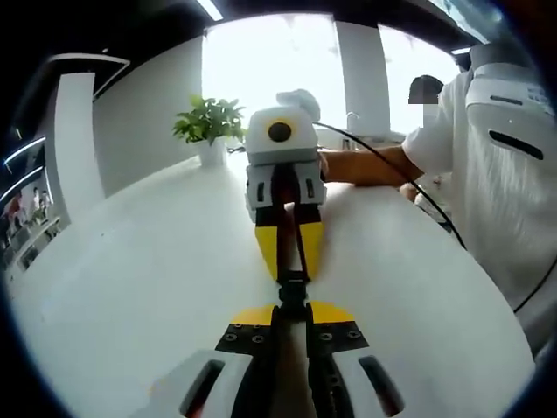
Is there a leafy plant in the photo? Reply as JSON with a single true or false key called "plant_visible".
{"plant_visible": true}
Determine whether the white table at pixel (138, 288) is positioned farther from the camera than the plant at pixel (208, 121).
Nope.
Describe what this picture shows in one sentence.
A fisheye view over a white table shows a gripper's jaws in front, a second gripper device with yellow parts facing it, a green potted plant, and a person in a white shirt on the right.
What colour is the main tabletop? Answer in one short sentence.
The tabletop is white.
